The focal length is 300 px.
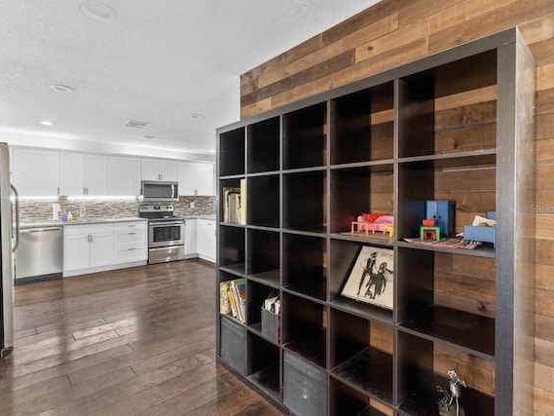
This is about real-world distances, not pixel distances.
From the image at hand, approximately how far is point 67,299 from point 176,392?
2.78m

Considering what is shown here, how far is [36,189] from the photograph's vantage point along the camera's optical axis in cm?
495

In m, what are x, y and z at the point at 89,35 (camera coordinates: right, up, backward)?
(-1.25, 1.15, -1.98)

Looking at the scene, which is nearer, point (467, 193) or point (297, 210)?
point (467, 193)

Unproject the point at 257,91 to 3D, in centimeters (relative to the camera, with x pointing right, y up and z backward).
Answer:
(-17, 99, -256)

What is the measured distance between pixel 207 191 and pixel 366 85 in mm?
6138

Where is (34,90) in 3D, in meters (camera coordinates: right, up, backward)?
(-2.39, 1.16, -2.91)

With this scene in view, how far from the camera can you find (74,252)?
5119mm

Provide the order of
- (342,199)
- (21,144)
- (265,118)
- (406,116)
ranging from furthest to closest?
(21,144)
(265,118)
(342,199)
(406,116)

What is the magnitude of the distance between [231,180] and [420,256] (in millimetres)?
1573

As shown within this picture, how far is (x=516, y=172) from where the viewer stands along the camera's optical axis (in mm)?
1027

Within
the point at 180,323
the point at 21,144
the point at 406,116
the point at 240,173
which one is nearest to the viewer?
the point at 406,116

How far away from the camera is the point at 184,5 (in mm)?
1685

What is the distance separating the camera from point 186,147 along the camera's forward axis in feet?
20.8

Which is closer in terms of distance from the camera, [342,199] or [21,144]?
[342,199]

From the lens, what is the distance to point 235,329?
2.34m

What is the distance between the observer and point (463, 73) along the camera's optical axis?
4.16 ft

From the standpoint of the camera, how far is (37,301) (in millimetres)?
3889

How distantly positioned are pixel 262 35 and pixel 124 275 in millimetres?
4778

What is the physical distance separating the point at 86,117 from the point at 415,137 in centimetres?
409

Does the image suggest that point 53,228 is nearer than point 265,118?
No

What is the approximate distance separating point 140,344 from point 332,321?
6.81ft

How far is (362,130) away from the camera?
70.9 inches
